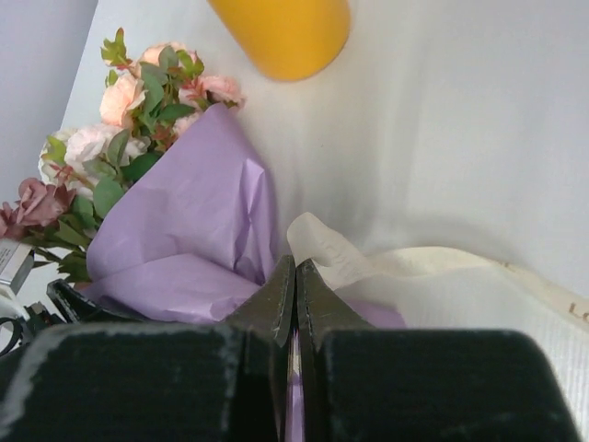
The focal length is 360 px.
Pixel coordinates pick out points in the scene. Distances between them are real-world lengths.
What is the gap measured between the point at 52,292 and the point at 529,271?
37.4 centimetres

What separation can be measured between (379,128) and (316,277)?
0.919ft

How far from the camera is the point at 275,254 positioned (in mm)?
343

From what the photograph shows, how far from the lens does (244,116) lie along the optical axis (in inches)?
16.81

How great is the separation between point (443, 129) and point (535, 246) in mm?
130

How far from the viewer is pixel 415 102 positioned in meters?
0.352

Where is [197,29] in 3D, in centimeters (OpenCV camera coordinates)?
(-14.1, -26.3, 50.4)

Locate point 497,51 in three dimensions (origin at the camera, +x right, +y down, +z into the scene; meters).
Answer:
(0.188, -0.155, 0.333)

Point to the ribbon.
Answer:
(415, 267)

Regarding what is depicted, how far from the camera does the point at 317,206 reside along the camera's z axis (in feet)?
1.197

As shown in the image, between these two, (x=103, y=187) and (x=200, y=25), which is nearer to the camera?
(x=103, y=187)

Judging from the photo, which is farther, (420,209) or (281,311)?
(420,209)

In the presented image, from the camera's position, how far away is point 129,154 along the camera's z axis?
0.374 meters

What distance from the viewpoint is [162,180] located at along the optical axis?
0.331m

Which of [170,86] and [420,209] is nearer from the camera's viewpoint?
[420,209]

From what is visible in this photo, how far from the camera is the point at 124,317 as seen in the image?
11.62 inches

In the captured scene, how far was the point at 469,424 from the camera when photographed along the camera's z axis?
0.092 ft

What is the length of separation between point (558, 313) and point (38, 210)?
43.4 centimetres
